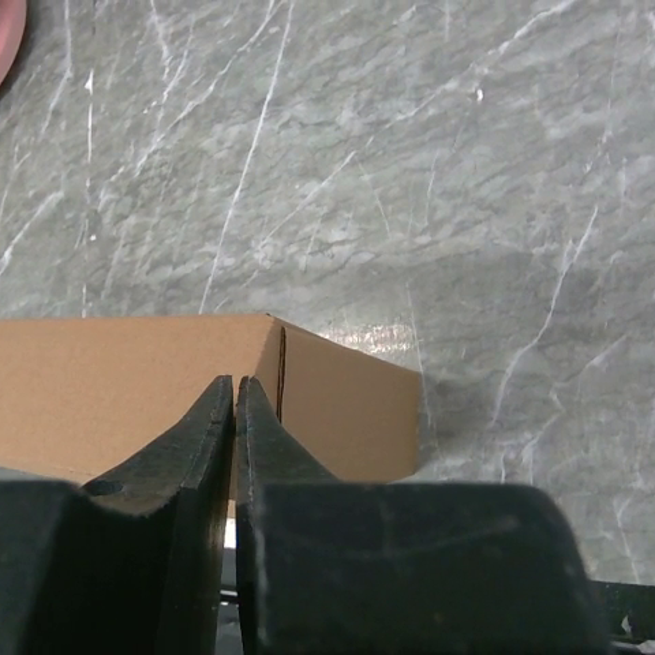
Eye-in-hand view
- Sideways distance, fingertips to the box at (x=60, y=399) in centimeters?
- About 6.1 cm left.
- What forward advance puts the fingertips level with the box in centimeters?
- About 1.5 cm.
